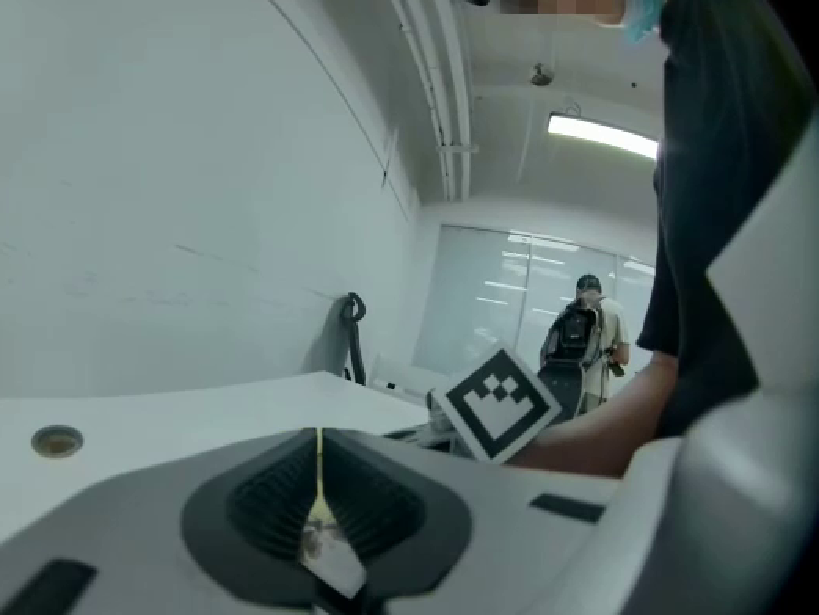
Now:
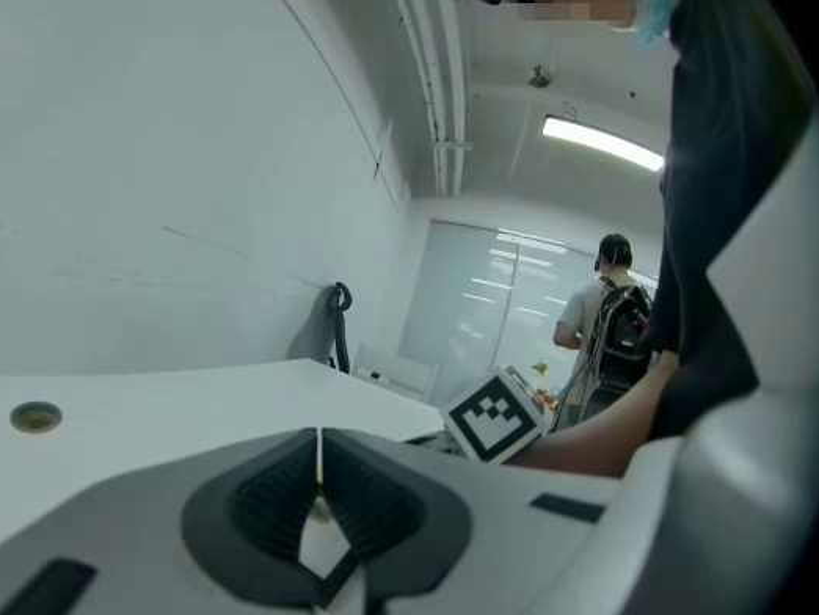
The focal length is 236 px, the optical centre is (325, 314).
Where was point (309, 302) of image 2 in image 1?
[323, 313]
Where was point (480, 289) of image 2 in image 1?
[494, 292]
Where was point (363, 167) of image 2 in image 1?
[370, 176]
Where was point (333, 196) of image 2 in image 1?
[342, 207]
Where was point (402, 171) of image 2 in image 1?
[409, 178]
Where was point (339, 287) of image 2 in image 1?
[352, 297]
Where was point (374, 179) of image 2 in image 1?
[382, 188]
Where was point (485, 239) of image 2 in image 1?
[496, 241]
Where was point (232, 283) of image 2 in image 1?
[246, 298]
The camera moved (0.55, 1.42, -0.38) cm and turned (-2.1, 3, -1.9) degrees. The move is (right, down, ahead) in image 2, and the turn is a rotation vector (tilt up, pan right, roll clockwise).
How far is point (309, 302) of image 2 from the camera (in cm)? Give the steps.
In image 1: (323, 313)
Lens distortion: small
Corrected for the turn = (323, 313) rotated by (2.1, -3, 1.9) degrees = (311, 304)
Disparity in x = 311 - 309 = 2 px, too small to triangulate
Depth by eye: about 126.6 cm
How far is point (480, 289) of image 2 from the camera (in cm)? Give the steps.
In image 1: (494, 292)
Lens distortion: too large to triangulate
Depth by eye: about 228.2 cm
